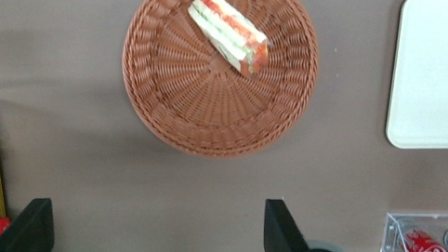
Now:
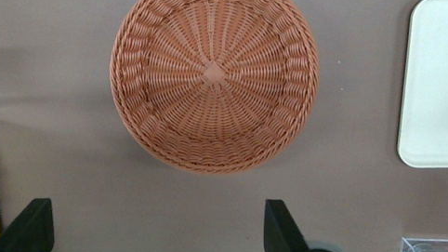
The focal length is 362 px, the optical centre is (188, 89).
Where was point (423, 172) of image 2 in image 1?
[408, 152]
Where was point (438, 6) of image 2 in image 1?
[426, 0]
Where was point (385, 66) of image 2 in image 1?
[377, 55]
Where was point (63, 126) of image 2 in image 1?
[72, 107]
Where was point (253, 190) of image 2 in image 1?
[253, 170]
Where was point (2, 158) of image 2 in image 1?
[9, 139]
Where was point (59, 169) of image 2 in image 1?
[66, 150]
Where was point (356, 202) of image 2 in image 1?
[347, 181]
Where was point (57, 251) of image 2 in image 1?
[62, 231]
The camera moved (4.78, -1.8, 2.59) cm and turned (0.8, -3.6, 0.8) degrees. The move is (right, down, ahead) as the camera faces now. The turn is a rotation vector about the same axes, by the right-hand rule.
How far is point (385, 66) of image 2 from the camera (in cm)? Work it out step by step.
Match in image 1: (377, 55)
Lens distortion: small
Corrected for the turn = (377, 55) rotated by (-0.8, 3.6, -0.8) degrees = (406, 56)
Disparity in x = 406 - 385 = 21 px
Pixels from centre = 406 - 188 = 218 px
Depth = (focal length * move right - pixels from centre * move ahead) / disparity = (362 * 4.78 - 218 * 2.59) / 21 = (1730.36 - 564.62) / 21 = 1165.74 / 21 = 55.5 cm
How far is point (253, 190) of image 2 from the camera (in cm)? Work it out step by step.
Match in image 1: (253, 170)
Lens distortion: small
Corrected for the turn = (253, 170) rotated by (-0.8, 3.6, -0.8) degrees = (278, 175)
Disparity in x = 278 - 253 = 25 px
Pixels from centre = 278 - 188 = 90 px
Depth = (focal length * move right - pixels from centre * move ahead) / disparity = (362 * 4.78 - 90 * 2.59) / 25 = (1730.36 - 233.1) / 25 = 1497.26 / 25 = 59.9 cm
